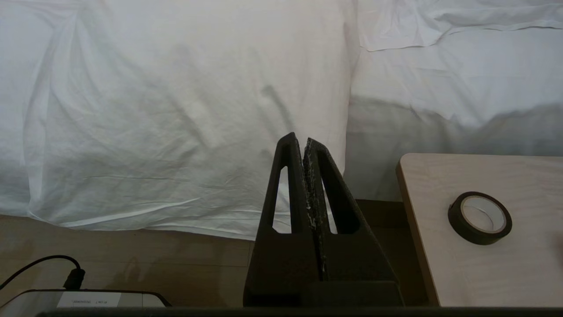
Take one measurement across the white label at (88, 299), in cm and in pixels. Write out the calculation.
True size ≈ 10.0 cm
Edges: (60, 299), (119, 299)
Apparent size = 119 - 60 = 59 px
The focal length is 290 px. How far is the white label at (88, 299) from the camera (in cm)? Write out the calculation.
Distance = focal length * true size / apparent size = 290 * 10.0 / 59 = 49.2 cm
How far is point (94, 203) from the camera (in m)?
0.37
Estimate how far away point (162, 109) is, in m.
0.31
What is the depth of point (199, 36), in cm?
30.3
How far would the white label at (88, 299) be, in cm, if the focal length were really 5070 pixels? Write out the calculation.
Distance = focal length * true size / apparent size = 5070 * 10.0 / 59 = 859.3 cm
